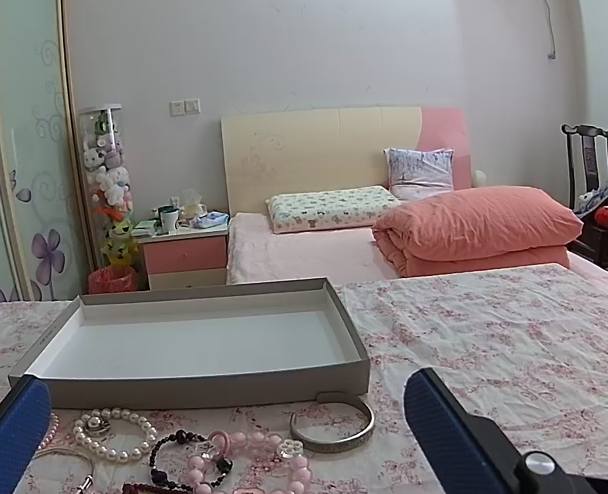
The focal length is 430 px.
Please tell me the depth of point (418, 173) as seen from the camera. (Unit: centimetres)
236.1 cm
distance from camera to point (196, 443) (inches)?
11.7 in
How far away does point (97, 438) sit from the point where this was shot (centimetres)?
29.2 cm
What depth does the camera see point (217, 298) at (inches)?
20.8 in
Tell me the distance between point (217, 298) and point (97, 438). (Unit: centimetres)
25.9 cm
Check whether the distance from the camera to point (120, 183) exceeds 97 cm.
yes
